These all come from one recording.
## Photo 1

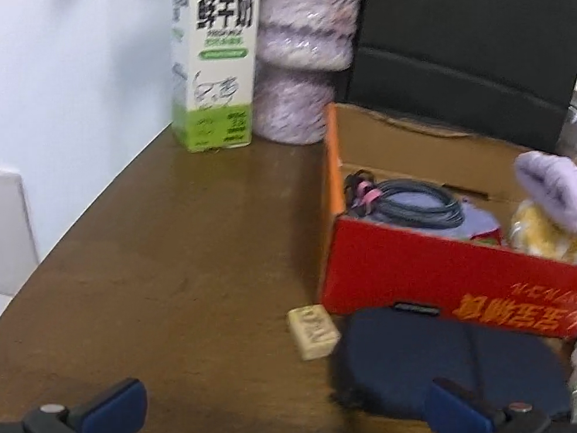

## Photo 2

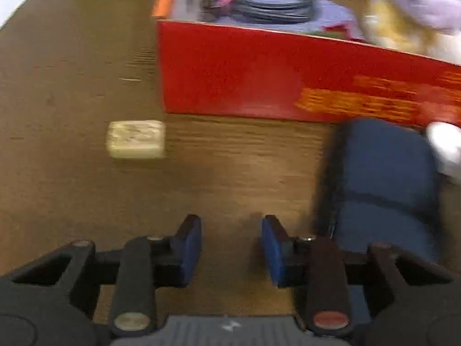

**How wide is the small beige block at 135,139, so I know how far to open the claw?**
2.3 cm

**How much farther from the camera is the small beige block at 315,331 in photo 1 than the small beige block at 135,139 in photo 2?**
5.6 cm

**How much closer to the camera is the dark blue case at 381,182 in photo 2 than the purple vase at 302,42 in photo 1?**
22.6 cm

